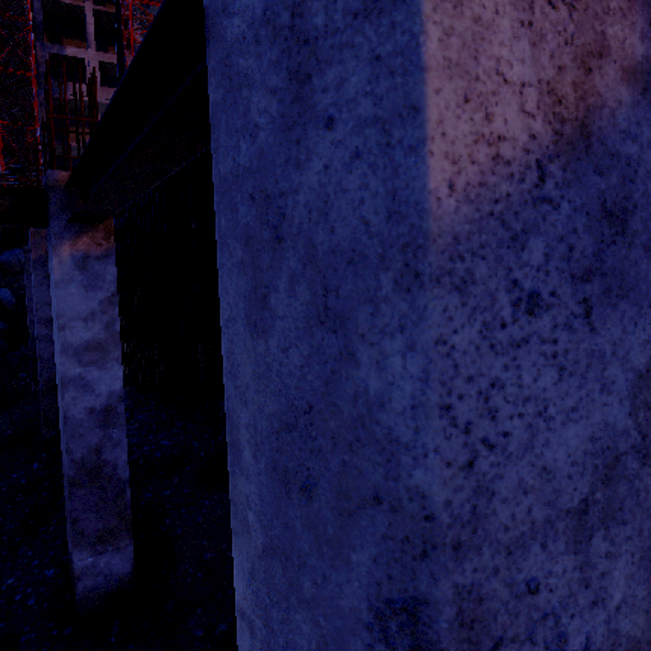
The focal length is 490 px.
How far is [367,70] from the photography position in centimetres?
57

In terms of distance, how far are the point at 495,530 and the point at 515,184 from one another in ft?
1.36

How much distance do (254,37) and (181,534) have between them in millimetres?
6219

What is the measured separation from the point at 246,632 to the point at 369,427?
70 cm

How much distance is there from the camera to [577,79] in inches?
26.0

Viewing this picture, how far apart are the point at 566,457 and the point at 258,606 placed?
26.3 inches

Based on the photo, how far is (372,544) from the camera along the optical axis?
26.1 inches

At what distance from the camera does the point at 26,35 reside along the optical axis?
35786 millimetres

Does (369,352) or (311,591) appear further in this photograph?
(311,591)

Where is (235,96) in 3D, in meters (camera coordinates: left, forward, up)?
(0.17, 0.88, 0.43)

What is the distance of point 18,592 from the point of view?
5.38 m

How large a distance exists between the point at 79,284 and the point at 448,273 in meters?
5.00

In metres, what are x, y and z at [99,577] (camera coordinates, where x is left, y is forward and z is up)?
(2.41, 5.10, -2.65)

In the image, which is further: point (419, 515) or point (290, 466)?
point (290, 466)

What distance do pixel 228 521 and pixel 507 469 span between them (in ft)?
20.8

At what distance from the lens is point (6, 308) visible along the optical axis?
858 inches

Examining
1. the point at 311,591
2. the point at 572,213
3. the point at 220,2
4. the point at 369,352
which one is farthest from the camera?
the point at 220,2

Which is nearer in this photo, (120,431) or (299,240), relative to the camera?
(299,240)

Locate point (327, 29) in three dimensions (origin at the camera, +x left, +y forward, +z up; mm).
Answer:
(0, 632, 398)

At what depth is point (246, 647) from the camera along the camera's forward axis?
3.51ft

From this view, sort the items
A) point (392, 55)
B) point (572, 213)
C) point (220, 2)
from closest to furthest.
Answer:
1. point (392, 55)
2. point (572, 213)
3. point (220, 2)

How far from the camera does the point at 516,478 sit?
0.63 metres

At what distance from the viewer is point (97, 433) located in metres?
4.98
